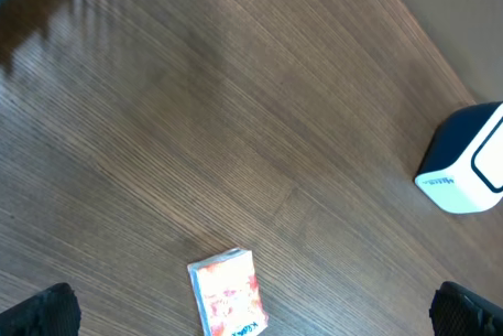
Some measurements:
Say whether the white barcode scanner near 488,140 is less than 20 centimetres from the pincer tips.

No.

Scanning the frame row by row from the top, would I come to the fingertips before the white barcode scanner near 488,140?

No.

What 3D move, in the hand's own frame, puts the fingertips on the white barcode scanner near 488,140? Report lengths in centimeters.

right by 25.3, down by 6.5, forward by 29.8

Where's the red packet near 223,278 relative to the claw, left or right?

left

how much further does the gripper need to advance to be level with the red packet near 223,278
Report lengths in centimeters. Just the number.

15.5

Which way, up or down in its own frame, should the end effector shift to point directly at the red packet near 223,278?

down

